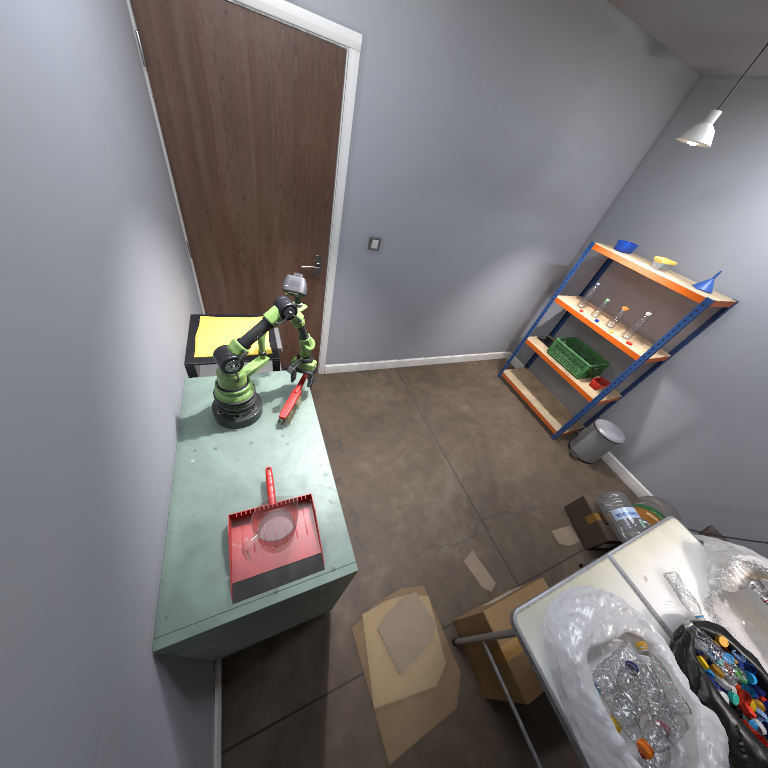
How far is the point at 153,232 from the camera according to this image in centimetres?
98.5

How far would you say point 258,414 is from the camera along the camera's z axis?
1105mm

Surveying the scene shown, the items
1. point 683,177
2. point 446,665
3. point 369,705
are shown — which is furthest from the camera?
point 683,177

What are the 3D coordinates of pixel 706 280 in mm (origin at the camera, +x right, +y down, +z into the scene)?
(2090, -671, 1799)

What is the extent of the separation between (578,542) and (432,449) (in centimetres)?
119.8

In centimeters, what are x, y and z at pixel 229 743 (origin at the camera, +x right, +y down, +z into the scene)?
(-59.5, 138.4, 106.9)

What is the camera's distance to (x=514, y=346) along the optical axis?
3436mm

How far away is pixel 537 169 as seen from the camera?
1.944 meters

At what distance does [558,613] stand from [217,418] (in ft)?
4.652

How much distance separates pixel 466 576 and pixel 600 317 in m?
2.316

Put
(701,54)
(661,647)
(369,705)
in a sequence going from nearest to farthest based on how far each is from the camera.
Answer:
(661,647) → (369,705) → (701,54)

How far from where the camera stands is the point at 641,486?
2395 millimetres

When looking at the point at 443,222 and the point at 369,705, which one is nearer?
the point at 369,705

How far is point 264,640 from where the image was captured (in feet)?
4.218

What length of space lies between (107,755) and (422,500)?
1670 mm

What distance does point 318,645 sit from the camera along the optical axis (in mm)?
1315

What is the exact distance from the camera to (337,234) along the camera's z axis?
5.791ft

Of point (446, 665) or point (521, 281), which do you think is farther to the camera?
point (521, 281)

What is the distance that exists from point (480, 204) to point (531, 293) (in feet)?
4.143

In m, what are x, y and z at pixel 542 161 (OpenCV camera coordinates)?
(1.093, -1.535, 1.916)

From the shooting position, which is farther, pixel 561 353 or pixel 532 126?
pixel 561 353

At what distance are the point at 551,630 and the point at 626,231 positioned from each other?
291.2 centimetres

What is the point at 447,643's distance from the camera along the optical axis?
1.424 meters
